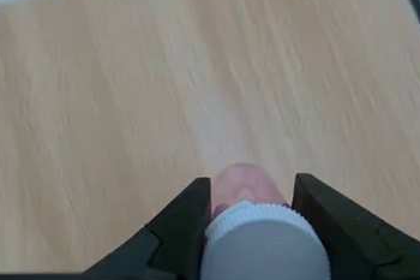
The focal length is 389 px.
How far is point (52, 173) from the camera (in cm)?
16.1
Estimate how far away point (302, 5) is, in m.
0.185
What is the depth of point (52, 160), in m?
0.162
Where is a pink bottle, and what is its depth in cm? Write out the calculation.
Position in the image: (261, 258)
Opposite edges: (207, 245), (327, 261)
Apparent span = √((327 − 207)² + (261 − 245)²) = 121 px
True span ≈ 2.3 cm
Distance from the camera = focal length × true span ÷ apparent span = 389 × 2.3 ÷ 121 = 7.4 cm
